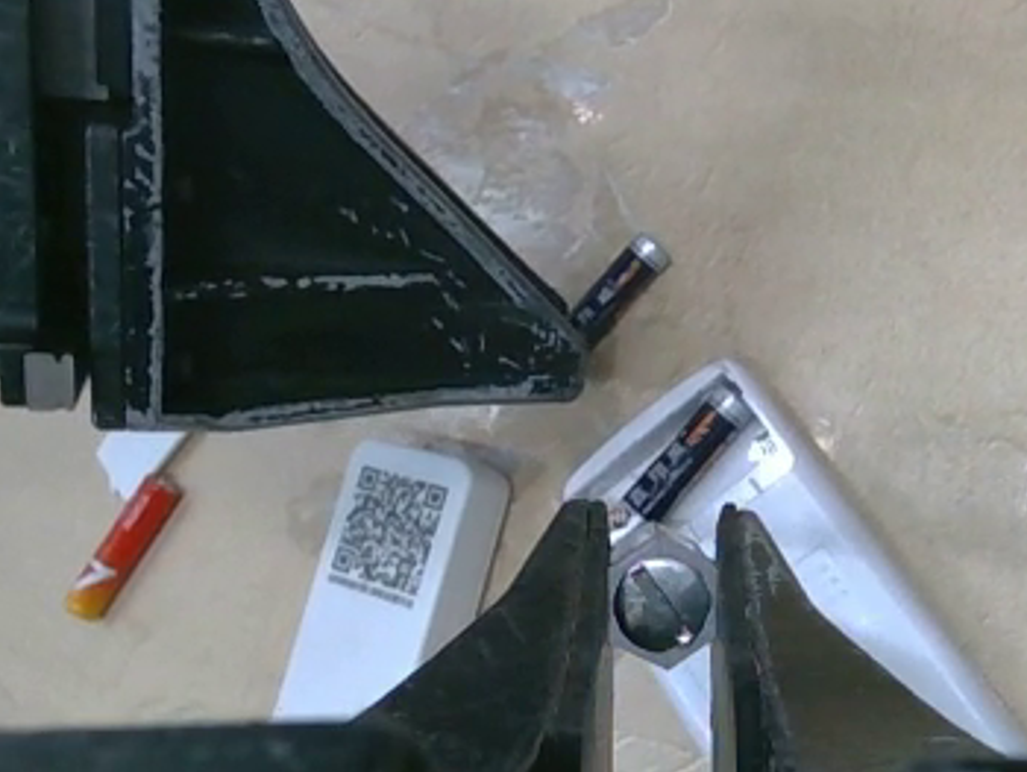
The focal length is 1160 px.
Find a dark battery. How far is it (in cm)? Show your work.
Pixel: (723, 409)
Opposite edges: (634, 511), (738, 396)
Span in the image = √((738 - 634)² + (511 - 396)²) = 155 px
Actual span ≈ 3.4 cm
Depth = focal length × actual span / span in the image = 1160 × 3.4 / 155 = 25.4 cm
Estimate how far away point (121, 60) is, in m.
0.168
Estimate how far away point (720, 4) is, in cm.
29.2
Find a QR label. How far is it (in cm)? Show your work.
Pixel: (391, 526)
Opposite edges: (369, 595), (406, 478)
Span in the image = √((406 - 369)² + (595 - 478)²) = 123 px
Actual span ≈ 2.8 cm
Depth = focal length × actual span / span in the image = 1160 × 2.8 / 123 = 26.4 cm
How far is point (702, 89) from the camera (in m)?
0.288
